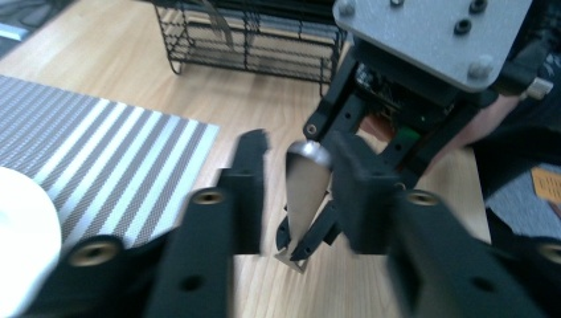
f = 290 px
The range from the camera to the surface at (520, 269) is 65 millimeters.
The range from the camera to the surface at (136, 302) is 63 millimeters.
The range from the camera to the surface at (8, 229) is 233 millimeters.
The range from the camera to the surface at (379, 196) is 81 millimeters.
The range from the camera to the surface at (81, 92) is 346 millimeters.
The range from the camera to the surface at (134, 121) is 325 millimeters.
